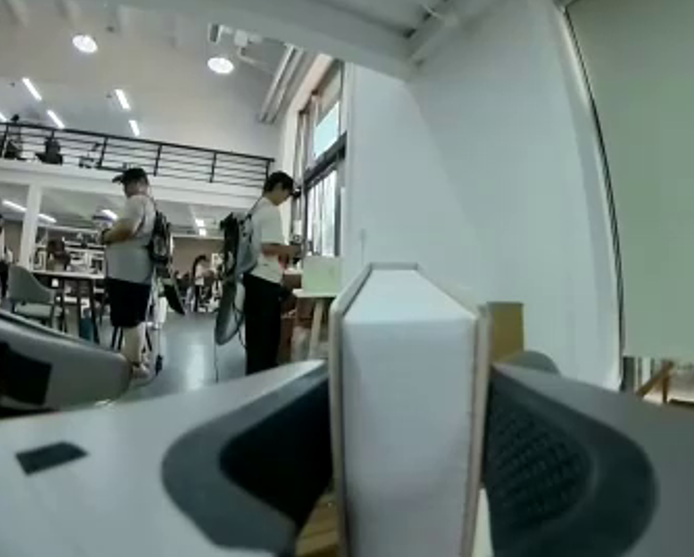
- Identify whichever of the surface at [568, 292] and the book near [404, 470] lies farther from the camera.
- The surface at [568, 292] is the more distant one.
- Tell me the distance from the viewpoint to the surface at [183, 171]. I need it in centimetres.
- That's 620 cm.
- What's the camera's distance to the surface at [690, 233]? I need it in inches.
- It's roughly 29 in from the lens.
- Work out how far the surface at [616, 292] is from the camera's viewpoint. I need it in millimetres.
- The camera is 1042 mm from the surface at [616, 292].
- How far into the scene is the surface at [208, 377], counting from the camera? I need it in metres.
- The camera is 2.65 m from the surface at [208, 377].
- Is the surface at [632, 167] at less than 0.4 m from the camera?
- no
